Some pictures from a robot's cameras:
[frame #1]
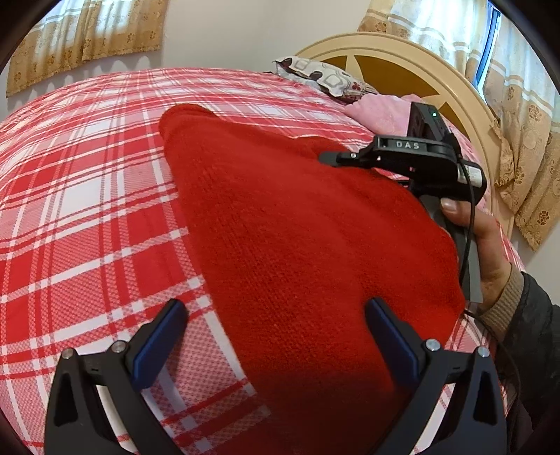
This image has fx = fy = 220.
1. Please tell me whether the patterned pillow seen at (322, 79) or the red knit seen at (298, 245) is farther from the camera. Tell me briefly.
It's the patterned pillow.
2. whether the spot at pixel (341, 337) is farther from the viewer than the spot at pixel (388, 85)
no
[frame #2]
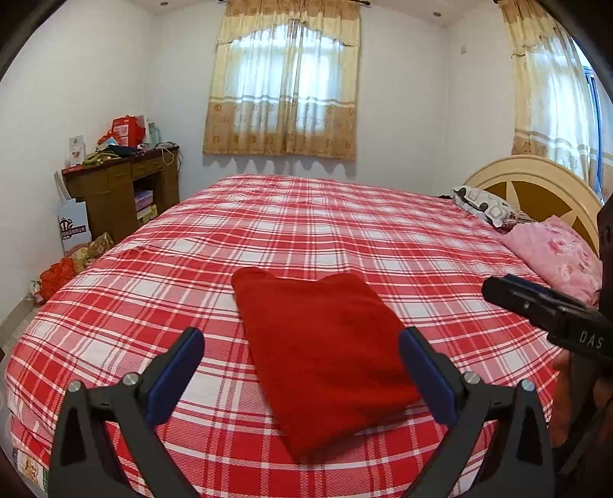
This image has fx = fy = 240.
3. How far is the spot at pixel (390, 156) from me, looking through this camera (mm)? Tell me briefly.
About 2088 millimeters.
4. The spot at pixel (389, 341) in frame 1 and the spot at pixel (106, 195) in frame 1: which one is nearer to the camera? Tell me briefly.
That would be the spot at pixel (389, 341) in frame 1.
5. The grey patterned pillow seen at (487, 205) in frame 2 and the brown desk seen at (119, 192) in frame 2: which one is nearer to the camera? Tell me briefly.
The grey patterned pillow is closer to the camera.
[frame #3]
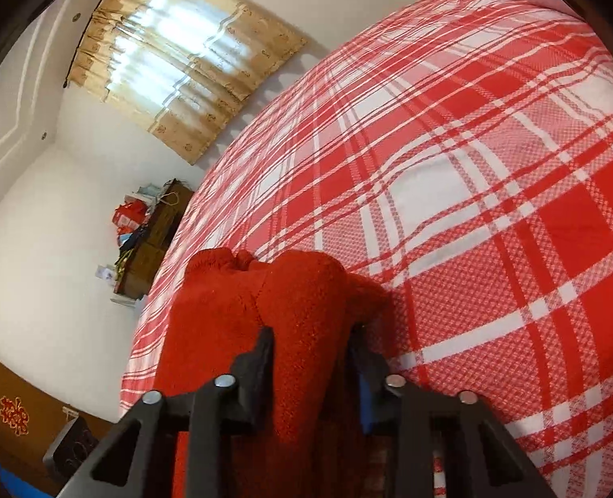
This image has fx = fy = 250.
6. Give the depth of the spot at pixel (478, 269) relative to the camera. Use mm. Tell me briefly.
Looks like 83 millimeters.
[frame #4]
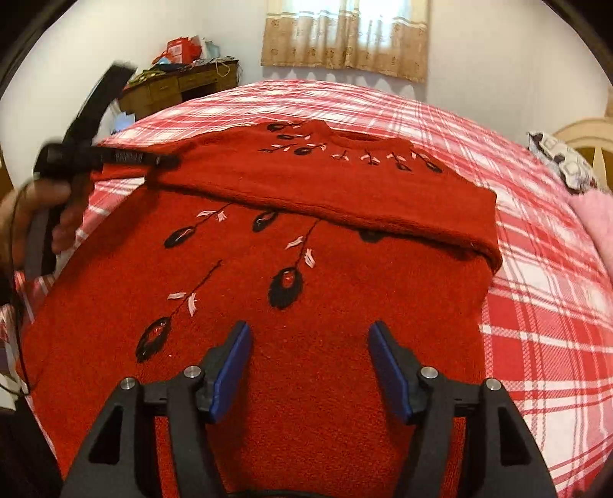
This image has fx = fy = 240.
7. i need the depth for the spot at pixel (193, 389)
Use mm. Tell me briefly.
62 millimeters from the camera.
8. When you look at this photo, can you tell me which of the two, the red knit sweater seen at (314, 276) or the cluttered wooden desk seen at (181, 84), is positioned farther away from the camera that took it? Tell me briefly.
The farther one is the cluttered wooden desk.
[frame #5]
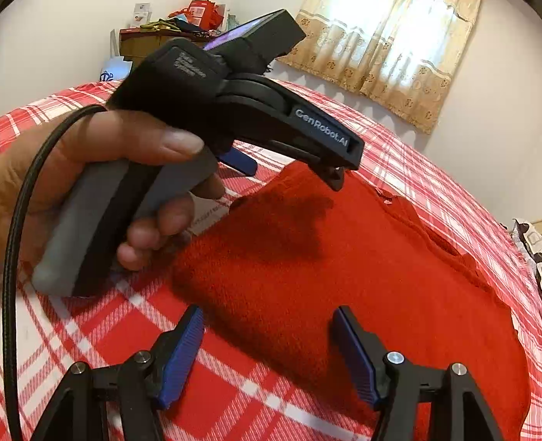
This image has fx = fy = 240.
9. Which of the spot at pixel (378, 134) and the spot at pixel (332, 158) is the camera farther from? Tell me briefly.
The spot at pixel (378, 134) sits farther back.
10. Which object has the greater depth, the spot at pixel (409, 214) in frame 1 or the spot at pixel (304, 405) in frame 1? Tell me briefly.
It's the spot at pixel (409, 214) in frame 1.
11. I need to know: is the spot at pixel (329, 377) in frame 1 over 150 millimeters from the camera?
no
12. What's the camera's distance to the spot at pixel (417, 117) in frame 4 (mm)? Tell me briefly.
About 545 millimeters.
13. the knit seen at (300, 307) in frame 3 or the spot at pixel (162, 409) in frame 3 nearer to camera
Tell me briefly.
The spot at pixel (162, 409) in frame 3 is the nearer one.
